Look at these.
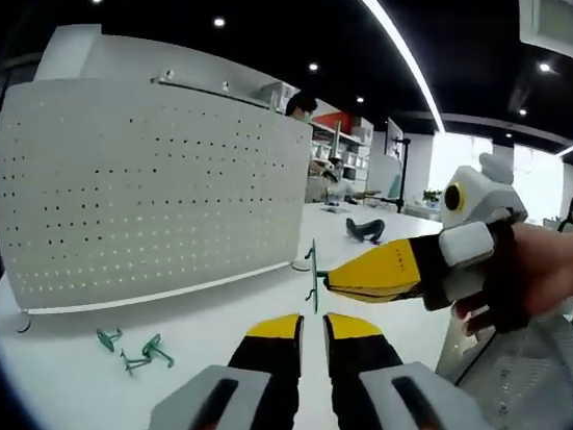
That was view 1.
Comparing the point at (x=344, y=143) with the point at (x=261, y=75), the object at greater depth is the point at (x=344, y=143).
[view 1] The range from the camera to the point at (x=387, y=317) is 0.36 metres.
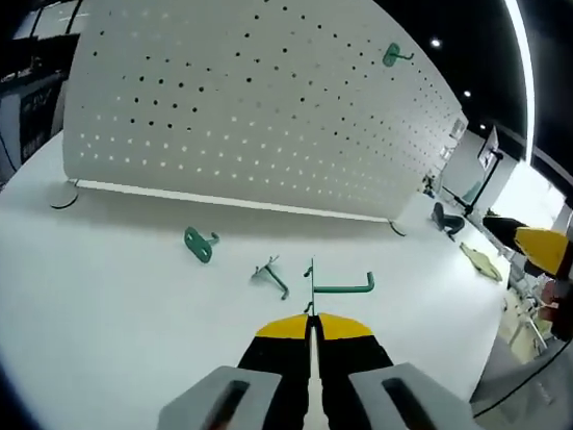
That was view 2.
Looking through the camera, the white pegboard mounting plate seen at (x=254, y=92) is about 0.24 metres away.
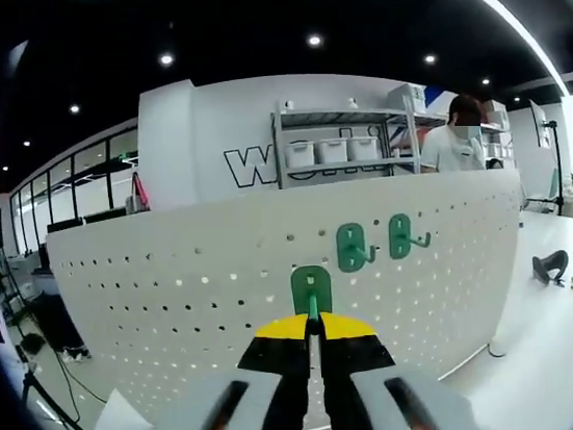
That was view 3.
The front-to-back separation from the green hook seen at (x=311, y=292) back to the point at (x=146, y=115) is 1.93 metres.
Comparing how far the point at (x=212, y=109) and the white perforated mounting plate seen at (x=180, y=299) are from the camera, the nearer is the white perforated mounting plate seen at (x=180, y=299).
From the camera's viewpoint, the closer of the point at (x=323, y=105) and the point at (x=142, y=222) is the point at (x=142, y=222).
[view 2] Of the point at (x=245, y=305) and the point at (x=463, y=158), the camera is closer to the point at (x=245, y=305).
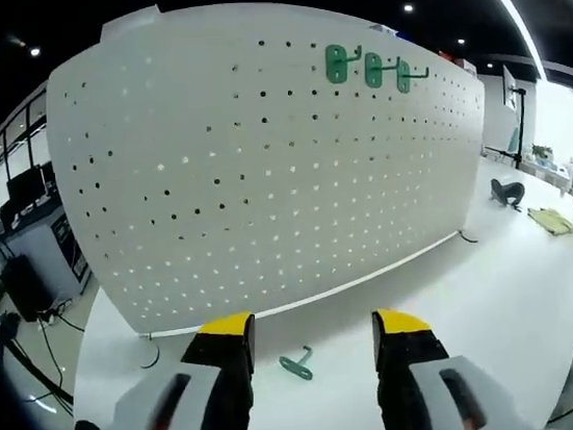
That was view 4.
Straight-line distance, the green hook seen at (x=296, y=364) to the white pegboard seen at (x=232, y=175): 0.21 metres.
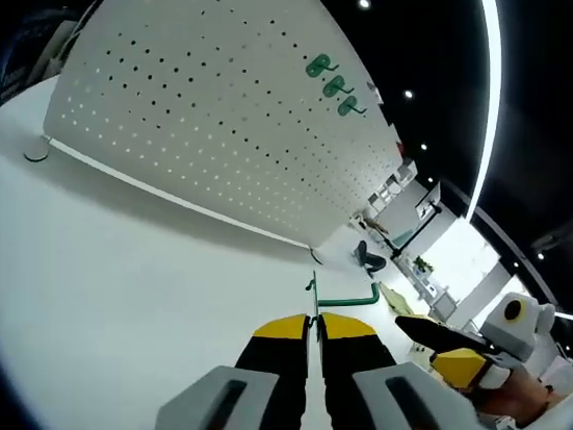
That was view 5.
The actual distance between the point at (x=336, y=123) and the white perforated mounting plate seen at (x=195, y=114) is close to 0.25 metres.
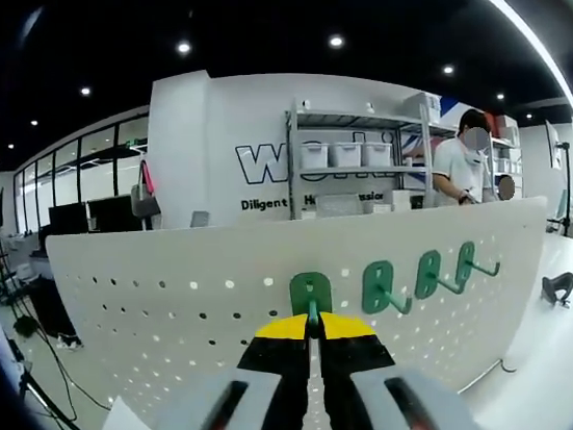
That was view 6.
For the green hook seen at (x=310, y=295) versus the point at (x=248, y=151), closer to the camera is the green hook seen at (x=310, y=295).
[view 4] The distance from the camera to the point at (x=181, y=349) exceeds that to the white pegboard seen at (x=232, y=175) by 0.04 metres.
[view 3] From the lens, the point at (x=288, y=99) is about 2.47 metres away.
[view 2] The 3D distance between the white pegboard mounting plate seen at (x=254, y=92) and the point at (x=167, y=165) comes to 0.15 metres.
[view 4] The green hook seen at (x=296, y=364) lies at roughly 0.20 metres from the camera.
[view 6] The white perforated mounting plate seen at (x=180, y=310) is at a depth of 0.14 metres.
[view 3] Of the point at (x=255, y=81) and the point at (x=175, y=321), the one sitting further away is the point at (x=255, y=81).
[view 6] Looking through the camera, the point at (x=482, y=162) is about 1.04 metres away.
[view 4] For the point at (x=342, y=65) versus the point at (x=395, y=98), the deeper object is the point at (x=395, y=98).
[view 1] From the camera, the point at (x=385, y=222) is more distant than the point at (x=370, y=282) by 1.21 metres.
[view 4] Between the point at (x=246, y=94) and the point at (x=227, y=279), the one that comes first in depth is the point at (x=246, y=94).
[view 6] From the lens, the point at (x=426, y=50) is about 1.84 metres away.
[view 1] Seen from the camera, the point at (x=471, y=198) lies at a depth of 0.13 metres.
